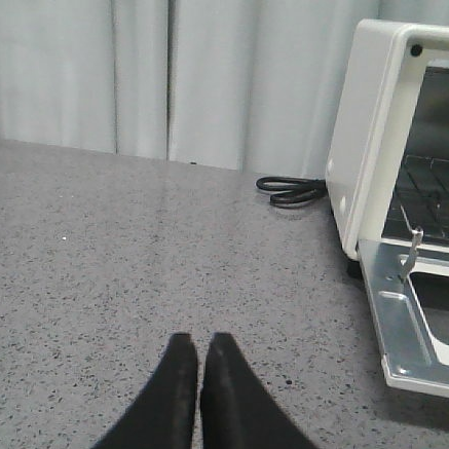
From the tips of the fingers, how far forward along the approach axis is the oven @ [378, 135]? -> 27 cm
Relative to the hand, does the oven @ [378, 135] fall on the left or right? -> Right
